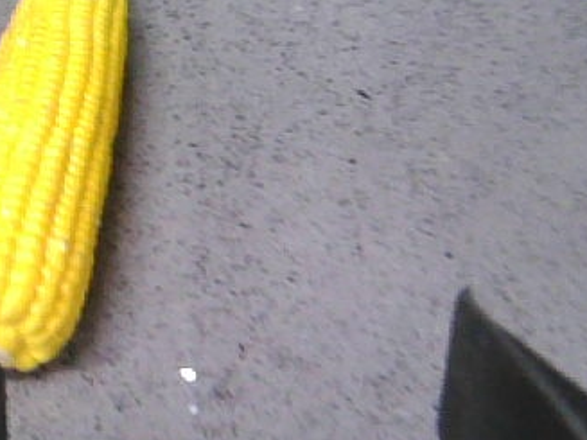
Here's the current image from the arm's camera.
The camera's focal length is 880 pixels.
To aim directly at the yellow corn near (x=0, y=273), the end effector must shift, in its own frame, down.
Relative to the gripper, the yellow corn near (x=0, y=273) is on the left.
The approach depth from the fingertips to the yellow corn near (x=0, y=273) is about 11.9 cm.
